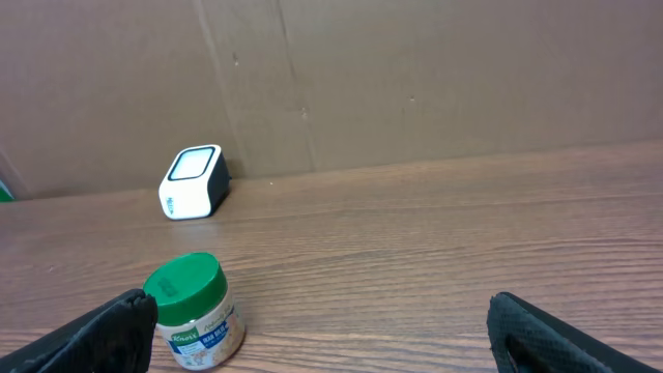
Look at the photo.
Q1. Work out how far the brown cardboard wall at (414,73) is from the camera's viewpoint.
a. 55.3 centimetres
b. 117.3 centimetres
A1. a.

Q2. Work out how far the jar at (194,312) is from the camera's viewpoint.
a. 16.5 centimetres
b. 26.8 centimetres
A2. b.

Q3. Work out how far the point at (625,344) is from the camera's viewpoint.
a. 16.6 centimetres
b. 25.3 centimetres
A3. b.

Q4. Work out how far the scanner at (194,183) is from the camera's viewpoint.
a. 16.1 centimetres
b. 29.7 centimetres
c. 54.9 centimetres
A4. c.

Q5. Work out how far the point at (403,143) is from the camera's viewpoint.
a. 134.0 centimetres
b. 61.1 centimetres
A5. b.

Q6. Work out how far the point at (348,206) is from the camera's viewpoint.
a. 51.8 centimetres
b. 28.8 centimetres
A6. a.

